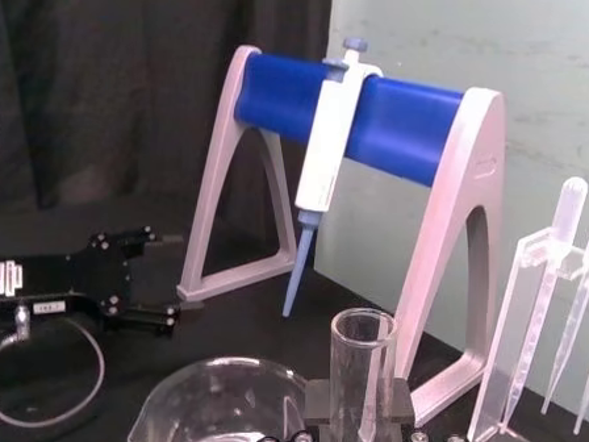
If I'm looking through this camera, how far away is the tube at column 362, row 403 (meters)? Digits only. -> 0.139
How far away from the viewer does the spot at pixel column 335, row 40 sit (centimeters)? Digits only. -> 93.2
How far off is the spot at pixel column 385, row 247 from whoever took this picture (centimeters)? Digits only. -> 97.3
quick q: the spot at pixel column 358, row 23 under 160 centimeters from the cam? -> yes
